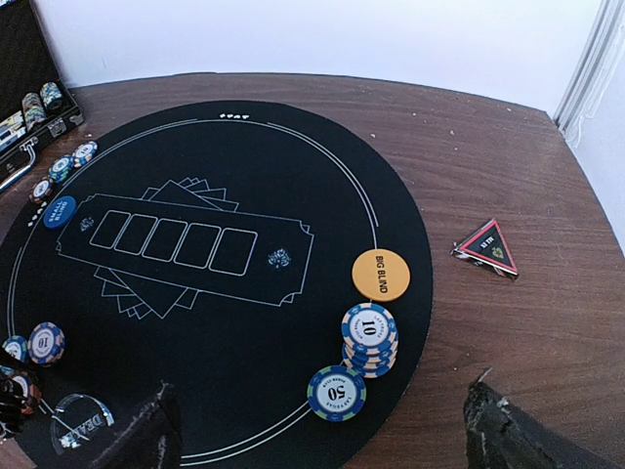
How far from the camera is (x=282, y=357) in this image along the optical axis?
0.229 metres

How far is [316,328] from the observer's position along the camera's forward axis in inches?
9.55

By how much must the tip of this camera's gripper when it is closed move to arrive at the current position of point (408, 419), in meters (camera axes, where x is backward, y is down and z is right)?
(-0.110, 0.077, 0.063)

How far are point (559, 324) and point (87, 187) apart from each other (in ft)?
1.734

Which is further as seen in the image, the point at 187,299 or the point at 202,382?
the point at 187,299

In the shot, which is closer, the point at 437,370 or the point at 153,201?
the point at 437,370

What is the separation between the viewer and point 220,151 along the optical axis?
0.366m

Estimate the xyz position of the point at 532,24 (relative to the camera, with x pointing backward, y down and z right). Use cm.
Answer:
(-36.9, -32.2, 33.5)

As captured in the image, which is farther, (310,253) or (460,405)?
(310,253)

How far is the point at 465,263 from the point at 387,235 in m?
0.077

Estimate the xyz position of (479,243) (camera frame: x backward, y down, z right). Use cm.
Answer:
(-28.3, 1.1, 15.1)

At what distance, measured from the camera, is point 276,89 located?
0.460m

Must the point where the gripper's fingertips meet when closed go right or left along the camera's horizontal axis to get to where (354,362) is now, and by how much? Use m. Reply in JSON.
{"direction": "right", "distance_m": 0.025}

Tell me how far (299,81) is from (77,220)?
0.367 m

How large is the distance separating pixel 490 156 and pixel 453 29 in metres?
0.212

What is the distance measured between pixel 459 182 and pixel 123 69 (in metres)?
0.607

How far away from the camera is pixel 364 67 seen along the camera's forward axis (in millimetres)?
483

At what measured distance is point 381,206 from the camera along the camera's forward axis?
0.317 metres

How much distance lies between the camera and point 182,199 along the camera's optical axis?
321mm

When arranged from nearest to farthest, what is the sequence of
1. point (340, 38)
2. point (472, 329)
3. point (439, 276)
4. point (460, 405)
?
point (460, 405)
point (472, 329)
point (439, 276)
point (340, 38)

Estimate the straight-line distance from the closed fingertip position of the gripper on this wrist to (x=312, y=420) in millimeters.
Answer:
131

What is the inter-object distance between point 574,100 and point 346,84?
0.411 meters

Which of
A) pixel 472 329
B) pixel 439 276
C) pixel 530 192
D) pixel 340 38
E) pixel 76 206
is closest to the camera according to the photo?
pixel 472 329

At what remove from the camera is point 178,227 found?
11.76 inches

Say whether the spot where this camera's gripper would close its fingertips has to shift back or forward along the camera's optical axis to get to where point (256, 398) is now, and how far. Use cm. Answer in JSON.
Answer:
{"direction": "forward", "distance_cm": 11.7}

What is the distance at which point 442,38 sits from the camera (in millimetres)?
422

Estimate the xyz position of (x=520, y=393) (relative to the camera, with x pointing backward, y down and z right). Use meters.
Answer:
(-0.207, 0.128, 0.162)
